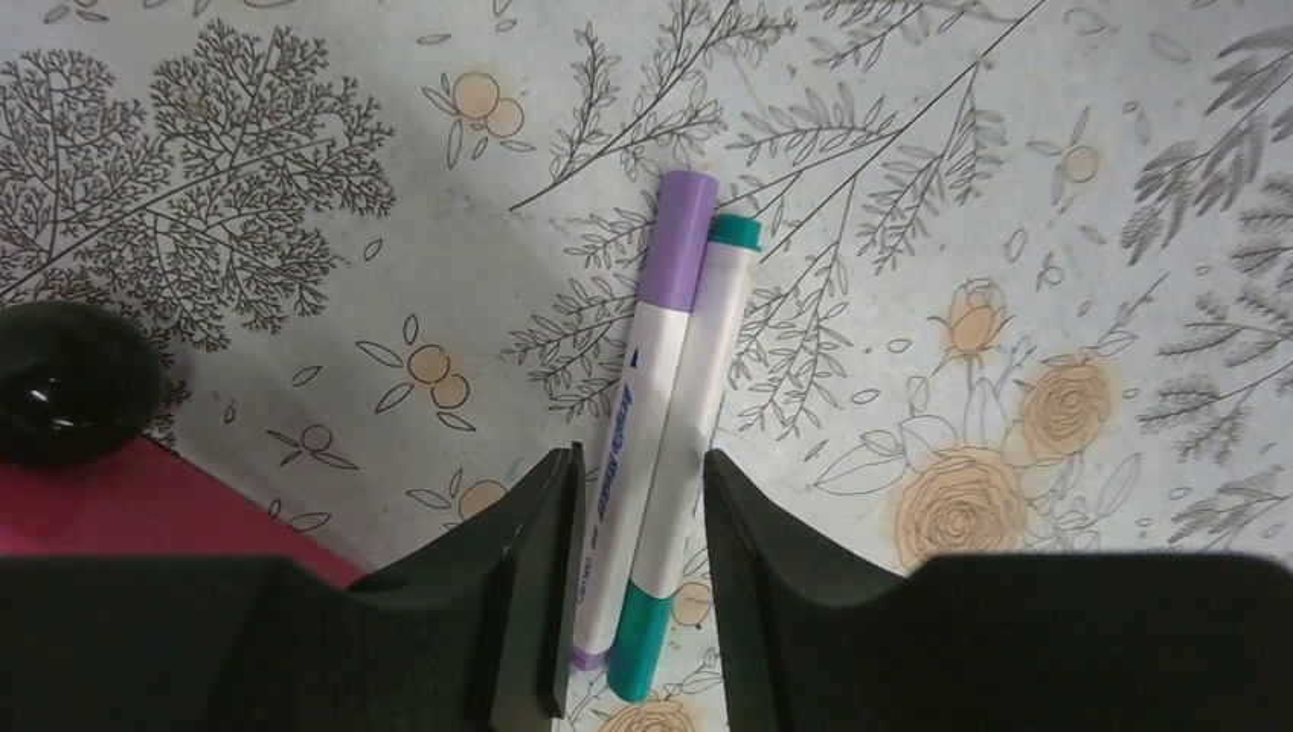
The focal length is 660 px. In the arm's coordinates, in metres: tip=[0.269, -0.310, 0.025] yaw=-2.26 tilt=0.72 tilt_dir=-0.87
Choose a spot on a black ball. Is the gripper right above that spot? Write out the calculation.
Black ball: at (83, 377)
Where the gripper would land: (636, 449)
Offset right in the picture: about -0.102 m
Offset up in the picture: about 0.023 m
Picture right, in the arm's axes = (cos(yaw), sin(yaw)) = (cos(-2.26), sin(-2.26)) = (-0.636, -0.772)
Picture up, in the arm's axes = (-sin(yaw), cos(yaw)) = (0.772, -0.636)
Move = offset right * picture right + offset up * picture up = -0.102 * (-0.636, -0.772) + 0.023 * (0.772, -0.636) = (0.083, 0.064) m
Goal = tip + move = (0.269, -0.310) + (0.083, 0.064) = (0.352, -0.246) m
Distance to move = sqrt(0.083^2 + 0.064^2) = 0.105 m
Lined up (within 0.02 m)? 0.105 >= 0.02, so no
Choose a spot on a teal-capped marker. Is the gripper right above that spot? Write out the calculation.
Teal-capped marker: at (729, 263)
Where the gripper would land: (636, 449)
Offset right in the picture: about 0.020 m
Offset up in the picture: about 0.044 m
Picture right, in the arm's axes = (cos(yaw), sin(yaw)) = (cos(-2.26), sin(-2.26)) = (-0.636, -0.772)
Picture up, in the arm's axes = (-sin(yaw), cos(yaw)) = (0.772, -0.636)
Move = offset right * picture right + offset up * picture up = 0.020 * (-0.636, -0.772) + 0.044 * (0.772, -0.636) = (0.021, -0.043) m
Goal = tip + move = (0.269, -0.310) + (0.021, -0.043) = (0.290, -0.353) m
Distance to move = sqrt(0.021^2 + (-0.043)^2) = 0.048 m
Lined up (within 0.02 m)? 0.048 >= 0.02, so no
